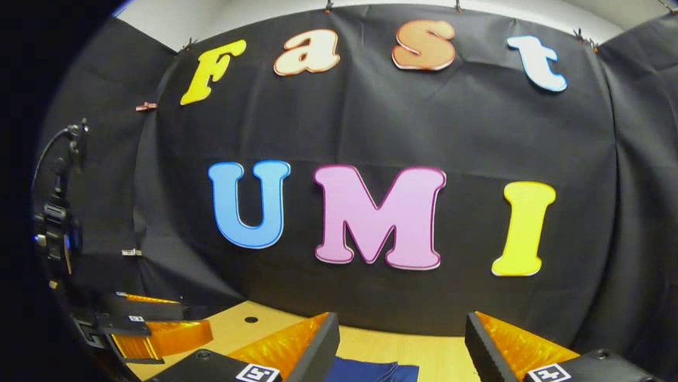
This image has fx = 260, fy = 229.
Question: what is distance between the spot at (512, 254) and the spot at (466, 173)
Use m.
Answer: I get 0.301 m.

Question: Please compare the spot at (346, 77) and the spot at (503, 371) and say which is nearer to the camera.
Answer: The spot at (503, 371) is the nearer one.

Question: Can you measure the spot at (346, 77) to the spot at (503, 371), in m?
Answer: Roughly 0.789 m.

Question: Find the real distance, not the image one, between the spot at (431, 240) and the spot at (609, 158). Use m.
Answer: It comes to 0.664 m.

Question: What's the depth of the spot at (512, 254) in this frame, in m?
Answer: Maybe 0.558 m.

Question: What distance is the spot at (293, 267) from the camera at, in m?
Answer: Depth: 0.802 m.

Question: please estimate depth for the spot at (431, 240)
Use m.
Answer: It's roughly 0.635 m from the lens.

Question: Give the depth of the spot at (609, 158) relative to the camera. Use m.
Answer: Maybe 0.415 m.

